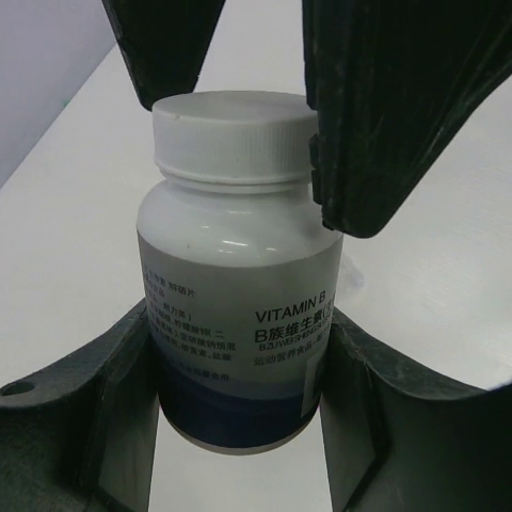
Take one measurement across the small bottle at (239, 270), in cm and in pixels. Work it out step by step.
Real span ≈ 4.5 cm
Endpoints: (144, 282), (339, 259)
Apparent span = sqrt((339 - 144)^2 + (282 - 259)^2) = 196 px
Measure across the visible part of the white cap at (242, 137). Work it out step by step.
Real span ≈ 3.0 cm
Endpoints: (155, 137), (309, 137)
Apparent span = 309 - 155 = 154 px
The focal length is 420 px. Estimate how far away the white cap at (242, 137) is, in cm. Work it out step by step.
Distance from the camera = focal length * real span / apparent span = 420 * 3.0 / 154 = 8.2 cm
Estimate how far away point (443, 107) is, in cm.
6.3
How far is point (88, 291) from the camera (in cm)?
48.6
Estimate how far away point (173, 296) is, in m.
0.090
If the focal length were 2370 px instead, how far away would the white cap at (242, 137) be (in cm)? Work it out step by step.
Distance from the camera = focal length * real span / apparent span = 2370 * 3.0 / 154 = 46.2 cm
